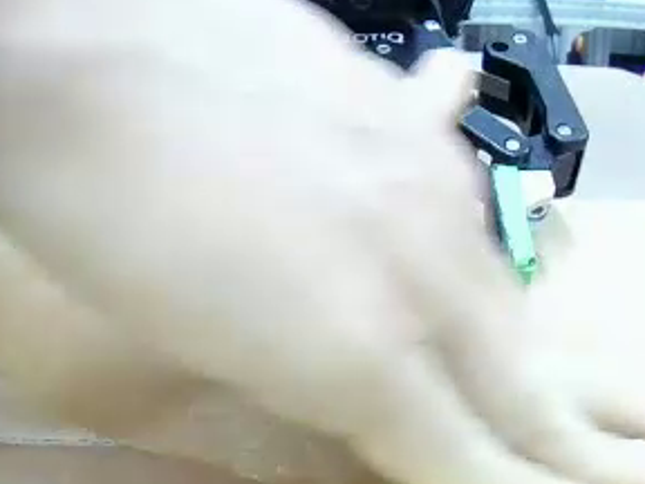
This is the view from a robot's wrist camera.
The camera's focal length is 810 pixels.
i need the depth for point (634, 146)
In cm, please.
57.7

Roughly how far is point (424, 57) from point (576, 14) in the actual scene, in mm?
1395

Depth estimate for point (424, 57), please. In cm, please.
27.8

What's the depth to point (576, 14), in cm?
153.0

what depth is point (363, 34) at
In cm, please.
28.8

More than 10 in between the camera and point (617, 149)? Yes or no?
yes

